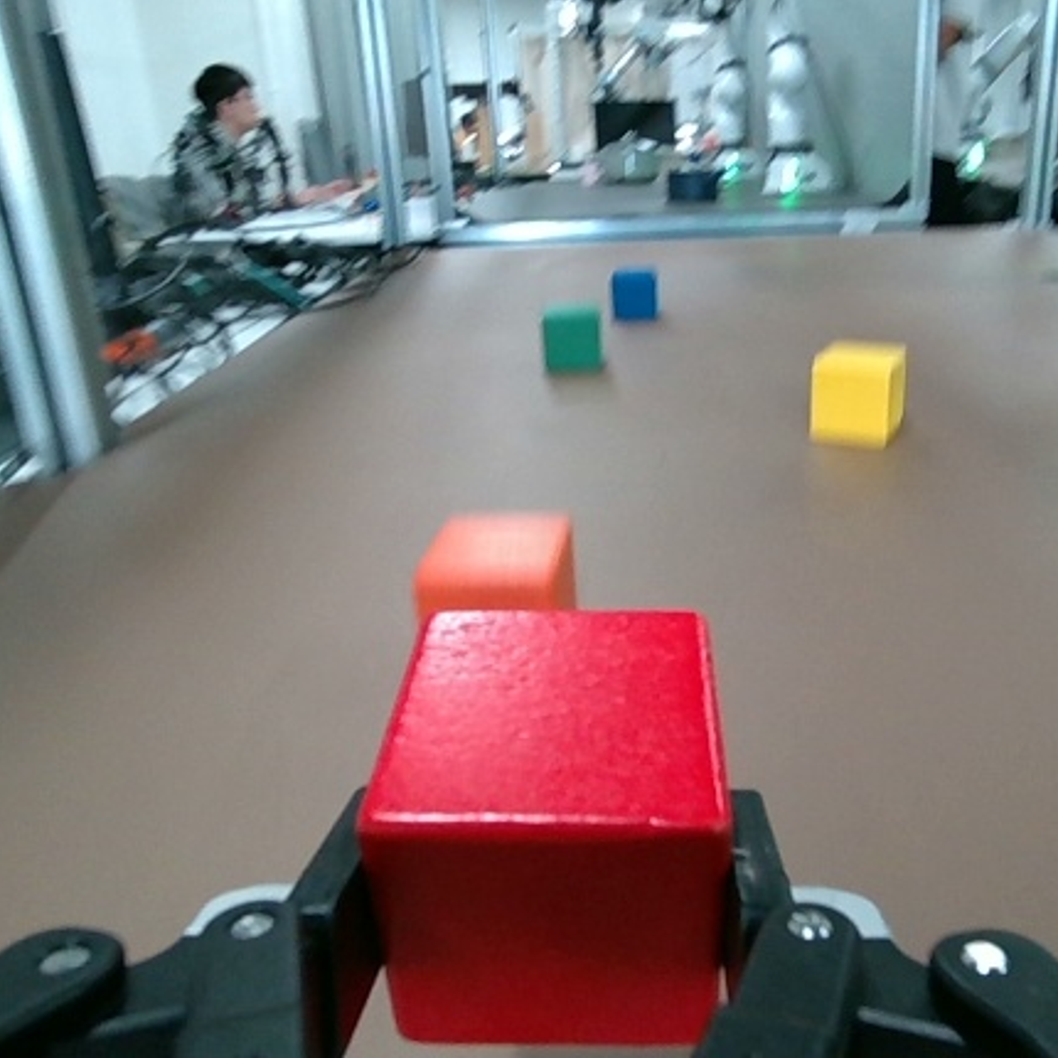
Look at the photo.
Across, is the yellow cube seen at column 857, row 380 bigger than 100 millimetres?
No.
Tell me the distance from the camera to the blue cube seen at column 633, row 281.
1004 millimetres.
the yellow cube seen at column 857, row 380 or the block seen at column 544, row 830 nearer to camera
The block.
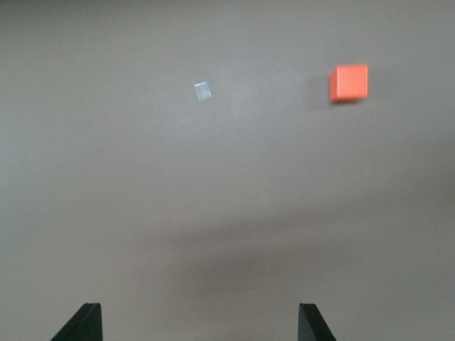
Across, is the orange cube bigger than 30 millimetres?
Yes.
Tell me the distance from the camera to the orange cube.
530 millimetres.
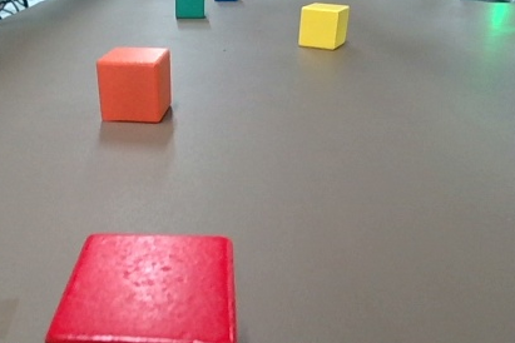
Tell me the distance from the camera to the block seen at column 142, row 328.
127 millimetres.
